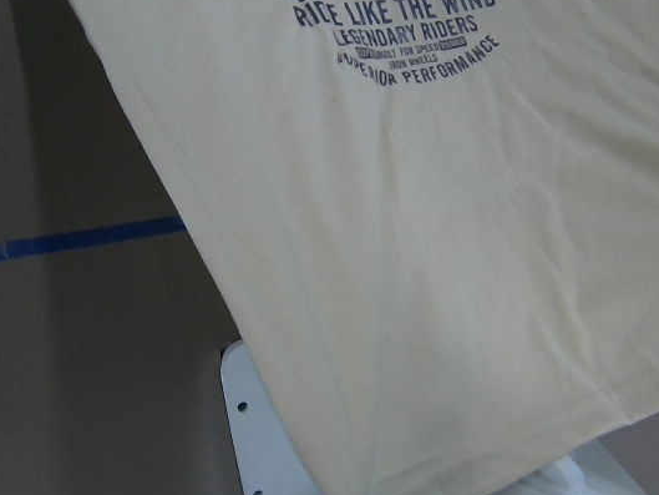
Relative to the camera, the spot at pixel (65,151) sits at a depth of 33.1 cm.
The spot at pixel (70,168) appears at a camera distance of 33.2 cm.
In terms of distance to the camera, between the spot at pixel (221,363) and the spot at pixel (478,202) the larger belongs to the spot at pixel (221,363).
The Euclidean distance from the spot at pixel (65,151) to the spot at pixel (649,4) measures 40.1 cm.
As the crow flies, the spot at pixel (478,202) to the spot at pixel (221,363) is 18.6 cm.
The spot at pixel (279,86) is at a depth of 27.8 cm.
From the viewpoint of this photo, the spot at pixel (649,4) is 40.9 cm away.
